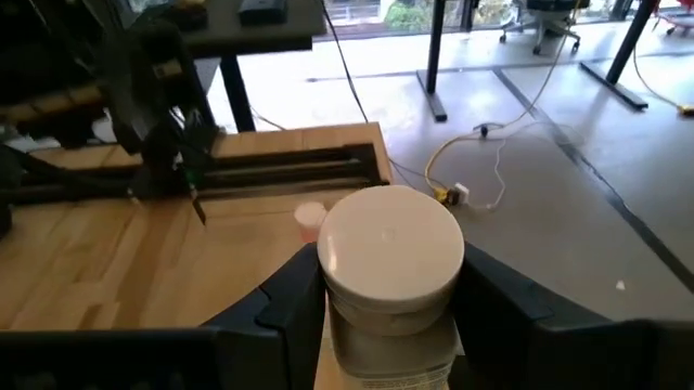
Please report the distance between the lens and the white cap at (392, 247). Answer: Close to 91 mm.
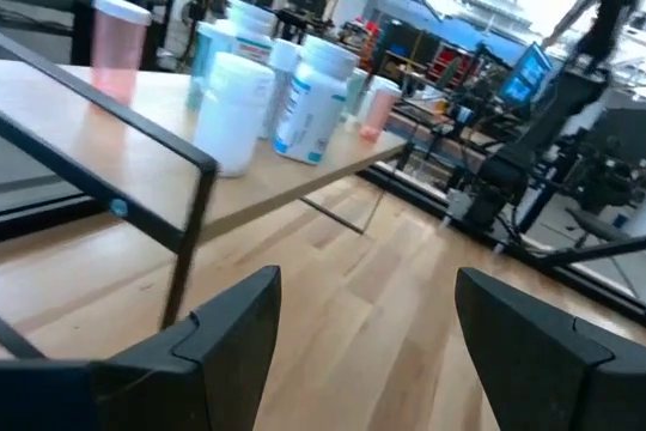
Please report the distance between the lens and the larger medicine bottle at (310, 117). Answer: Close to 272 mm.
